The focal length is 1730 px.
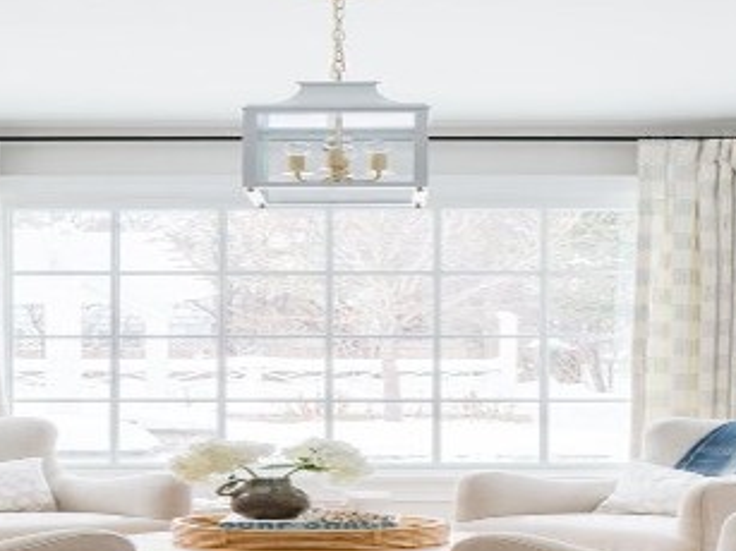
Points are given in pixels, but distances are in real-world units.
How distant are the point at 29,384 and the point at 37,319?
317mm

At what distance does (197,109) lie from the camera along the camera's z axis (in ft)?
25.2

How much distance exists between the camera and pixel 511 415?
8.39m

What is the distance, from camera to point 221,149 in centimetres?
823

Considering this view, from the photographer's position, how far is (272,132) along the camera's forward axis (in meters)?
5.07

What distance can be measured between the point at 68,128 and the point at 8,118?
1.14ft

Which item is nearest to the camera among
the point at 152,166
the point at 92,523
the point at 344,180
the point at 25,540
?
the point at 25,540

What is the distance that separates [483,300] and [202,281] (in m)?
1.37

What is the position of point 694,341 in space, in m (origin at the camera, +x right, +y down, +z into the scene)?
(1.51, 0.31, 8.05)

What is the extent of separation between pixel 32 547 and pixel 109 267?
4.79 m

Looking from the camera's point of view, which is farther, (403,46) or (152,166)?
(152,166)

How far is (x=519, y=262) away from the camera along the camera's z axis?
8417mm

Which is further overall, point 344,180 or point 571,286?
point 571,286

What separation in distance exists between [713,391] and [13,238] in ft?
11.2

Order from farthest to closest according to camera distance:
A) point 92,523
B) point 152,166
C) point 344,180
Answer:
point 152,166
point 92,523
point 344,180

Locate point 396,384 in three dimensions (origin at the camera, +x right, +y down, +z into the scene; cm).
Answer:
(14, 53, 839)

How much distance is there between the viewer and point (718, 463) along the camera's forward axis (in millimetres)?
6469

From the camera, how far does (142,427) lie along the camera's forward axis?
8338 mm

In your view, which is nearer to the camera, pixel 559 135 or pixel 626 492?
pixel 626 492

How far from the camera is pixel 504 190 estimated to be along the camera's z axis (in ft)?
27.2

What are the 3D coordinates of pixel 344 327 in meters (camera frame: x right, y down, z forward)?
(-0.12, 0.25, 8.40)

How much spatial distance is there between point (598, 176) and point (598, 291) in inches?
22.5

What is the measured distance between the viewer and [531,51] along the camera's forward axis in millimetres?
6416
